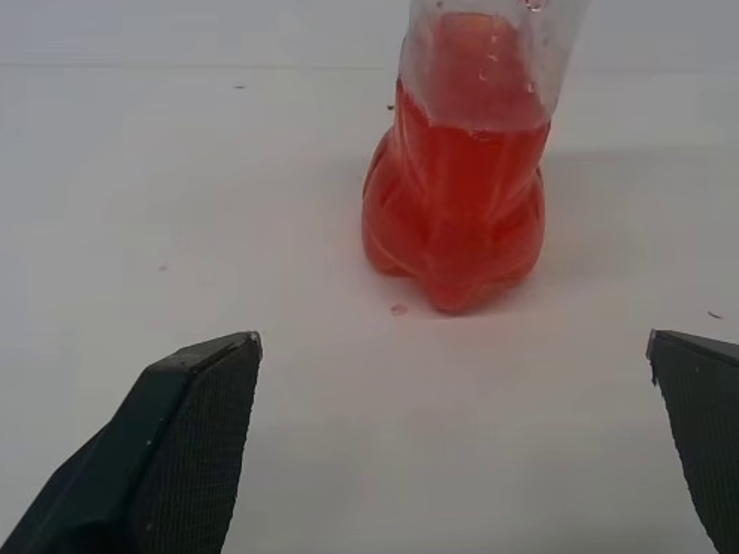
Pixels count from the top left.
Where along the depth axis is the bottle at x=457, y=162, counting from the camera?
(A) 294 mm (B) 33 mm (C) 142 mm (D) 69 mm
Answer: C
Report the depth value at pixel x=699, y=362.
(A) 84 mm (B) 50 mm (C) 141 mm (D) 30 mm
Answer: A
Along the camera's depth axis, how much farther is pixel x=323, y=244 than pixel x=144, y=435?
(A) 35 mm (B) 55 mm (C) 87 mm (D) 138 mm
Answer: D
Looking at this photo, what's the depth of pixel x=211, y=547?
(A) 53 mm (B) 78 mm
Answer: B
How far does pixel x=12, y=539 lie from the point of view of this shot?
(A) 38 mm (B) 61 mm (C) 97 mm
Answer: B
